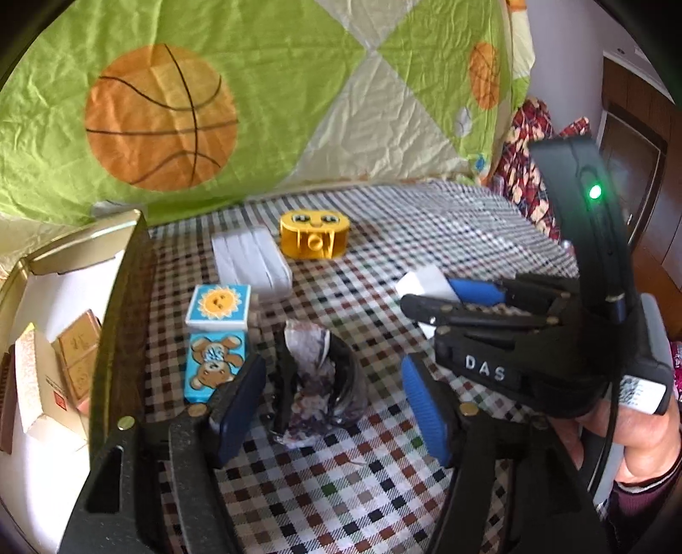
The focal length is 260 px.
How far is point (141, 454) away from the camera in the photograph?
0.050 m

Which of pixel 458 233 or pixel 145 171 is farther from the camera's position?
pixel 458 233

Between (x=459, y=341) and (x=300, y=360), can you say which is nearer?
(x=459, y=341)

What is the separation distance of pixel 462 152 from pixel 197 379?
21.55 inches

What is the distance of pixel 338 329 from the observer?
177mm

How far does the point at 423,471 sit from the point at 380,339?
3.66 inches

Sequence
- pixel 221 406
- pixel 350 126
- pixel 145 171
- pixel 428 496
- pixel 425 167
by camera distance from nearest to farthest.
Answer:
pixel 221 406 < pixel 428 496 < pixel 145 171 < pixel 350 126 < pixel 425 167

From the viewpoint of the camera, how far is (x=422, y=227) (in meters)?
0.301

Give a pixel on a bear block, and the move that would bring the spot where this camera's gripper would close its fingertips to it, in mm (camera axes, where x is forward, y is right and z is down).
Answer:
[213,362], offset (-15, -58, 1)

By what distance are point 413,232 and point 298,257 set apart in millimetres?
142

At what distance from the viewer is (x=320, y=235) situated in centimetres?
22.2

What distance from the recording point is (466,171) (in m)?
0.458

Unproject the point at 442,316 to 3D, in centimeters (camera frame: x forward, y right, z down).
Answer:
(13.4, 6.0, 1.4)

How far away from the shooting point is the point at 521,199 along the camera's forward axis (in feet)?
1.739

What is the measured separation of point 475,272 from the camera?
0.814ft

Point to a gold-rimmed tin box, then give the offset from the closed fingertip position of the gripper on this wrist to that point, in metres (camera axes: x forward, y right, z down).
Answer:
(122, 313), offset (-0.013, -0.125, -0.022)

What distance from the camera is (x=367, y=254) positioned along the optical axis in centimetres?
24.7

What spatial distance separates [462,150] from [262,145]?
1.298ft

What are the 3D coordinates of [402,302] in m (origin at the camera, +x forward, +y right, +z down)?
(0.179, 0.049, 0.008)
